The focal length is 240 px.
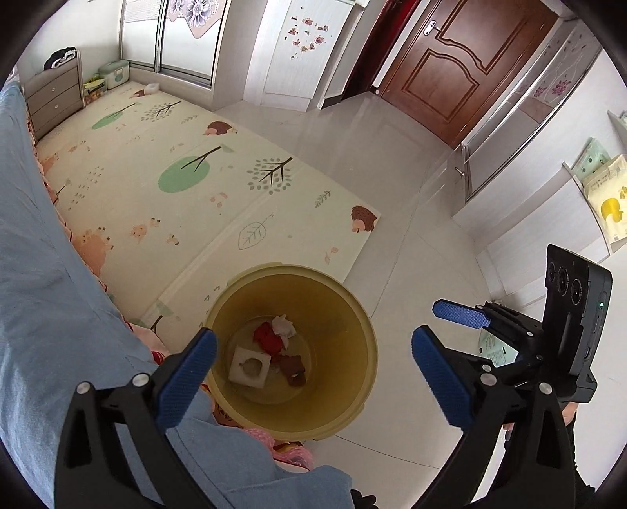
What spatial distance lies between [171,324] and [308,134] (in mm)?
1037

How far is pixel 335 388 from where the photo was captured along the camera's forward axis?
43.9 cm

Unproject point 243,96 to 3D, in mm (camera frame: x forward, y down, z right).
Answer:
(1074, -934, -398)

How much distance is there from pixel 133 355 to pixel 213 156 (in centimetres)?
82.9

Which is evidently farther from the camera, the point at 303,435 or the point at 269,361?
the point at 269,361

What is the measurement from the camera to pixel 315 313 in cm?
51.4

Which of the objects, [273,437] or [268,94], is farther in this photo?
[268,94]

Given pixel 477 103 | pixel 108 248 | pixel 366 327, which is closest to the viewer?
pixel 366 327

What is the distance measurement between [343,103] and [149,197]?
1.433 m

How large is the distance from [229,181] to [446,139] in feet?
6.672

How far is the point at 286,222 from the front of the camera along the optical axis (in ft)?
2.573

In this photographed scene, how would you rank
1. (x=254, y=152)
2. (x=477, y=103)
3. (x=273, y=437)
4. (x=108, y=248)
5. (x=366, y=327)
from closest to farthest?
(x=273, y=437) → (x=366, y=327) → (x=108, y=248) → (x=254, y=152) → (x=477, y=103)

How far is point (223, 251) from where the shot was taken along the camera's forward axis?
663 mm

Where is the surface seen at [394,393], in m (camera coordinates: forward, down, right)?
(0.639, 0.403, 0.244)

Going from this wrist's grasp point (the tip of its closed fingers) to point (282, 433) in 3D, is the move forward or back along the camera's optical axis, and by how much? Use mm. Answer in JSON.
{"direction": "forward", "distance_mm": 150}

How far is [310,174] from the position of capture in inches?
37.00

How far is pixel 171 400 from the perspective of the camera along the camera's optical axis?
63 mm

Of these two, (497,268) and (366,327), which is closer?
(366,327)

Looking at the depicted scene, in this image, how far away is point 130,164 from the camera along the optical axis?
0.672 meters

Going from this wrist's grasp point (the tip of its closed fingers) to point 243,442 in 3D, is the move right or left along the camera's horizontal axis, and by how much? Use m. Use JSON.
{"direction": "left", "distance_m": 0.068}

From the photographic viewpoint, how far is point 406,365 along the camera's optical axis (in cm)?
69.7

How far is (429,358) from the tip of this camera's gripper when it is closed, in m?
0.064

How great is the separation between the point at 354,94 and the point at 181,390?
2.116 meters

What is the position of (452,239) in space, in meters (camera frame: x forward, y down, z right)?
(1.096, -0.118, 0.704)

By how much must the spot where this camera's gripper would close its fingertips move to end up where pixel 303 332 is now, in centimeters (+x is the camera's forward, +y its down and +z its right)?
(46.0, 14.1, -3.0)

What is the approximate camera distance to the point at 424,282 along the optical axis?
0.885 metres

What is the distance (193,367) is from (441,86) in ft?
7.809
